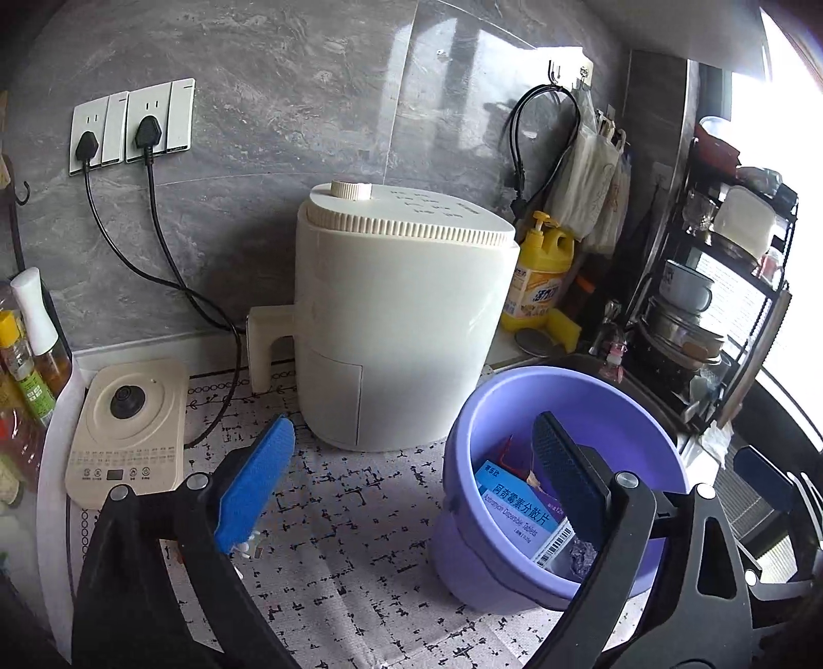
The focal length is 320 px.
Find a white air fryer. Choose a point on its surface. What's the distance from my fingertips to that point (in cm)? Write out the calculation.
Where the fingertips would meet: pixel (410, 412), depth ≈ 13.1 cm
White air fryer: pixel (407, 319), depth ≈ 24.5 cm
Ahead = object depth - fingertip depth = 24.5 - 13.1 = 11.4 cm
Right of the fingertips ≈ -0.3 cm
Down from the fingertips ≈ -4.2 cm
Straight-line distance = √(ahead² + right² + down²) = √(11.4² + (-0.3)² + (-4.2)²) = 12.2 cm
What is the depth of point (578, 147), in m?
0.46
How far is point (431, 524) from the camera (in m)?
0.28
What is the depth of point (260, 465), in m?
0.08
